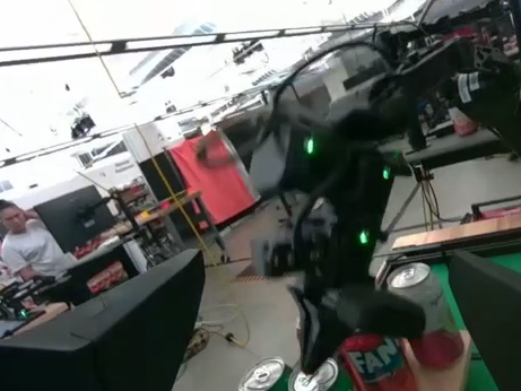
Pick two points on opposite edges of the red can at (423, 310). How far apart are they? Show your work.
Real span ≈ 13.1 cm
Edge pixels: (406, 266), (446, 367)
Apparent span = sqrt((446 - 406)^2 + (367 - 266)^2) = 109 px
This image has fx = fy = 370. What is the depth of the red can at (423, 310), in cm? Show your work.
Distance = focal length * real span / apparent span = 370 * 13.1 / 109 = 44.5 cm
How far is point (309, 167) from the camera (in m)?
0.274
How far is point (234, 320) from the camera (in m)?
2.979
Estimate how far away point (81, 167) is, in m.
4.290
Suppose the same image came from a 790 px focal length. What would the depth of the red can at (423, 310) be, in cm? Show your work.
Distance = focal length * real span / apparent span = 790 * 13.1 / 109 = 94.9 cm
